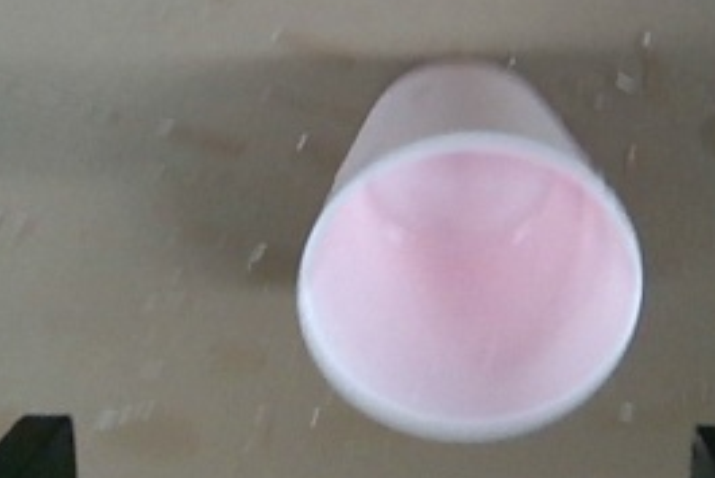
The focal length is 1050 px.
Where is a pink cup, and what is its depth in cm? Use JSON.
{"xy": [446, 236], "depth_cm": 32.1}
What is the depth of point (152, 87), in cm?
30.5
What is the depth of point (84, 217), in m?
0.319
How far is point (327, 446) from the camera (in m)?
0.353
